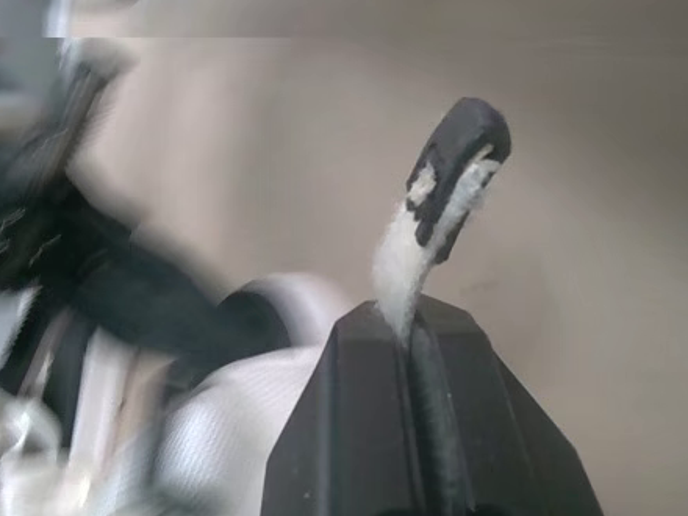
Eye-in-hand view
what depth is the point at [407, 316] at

3.2 inches

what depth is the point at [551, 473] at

2.4 inches

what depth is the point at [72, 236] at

7.3 inches

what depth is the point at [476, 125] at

2.9 inches

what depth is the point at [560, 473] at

2.4 inches

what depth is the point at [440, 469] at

2.4 inches

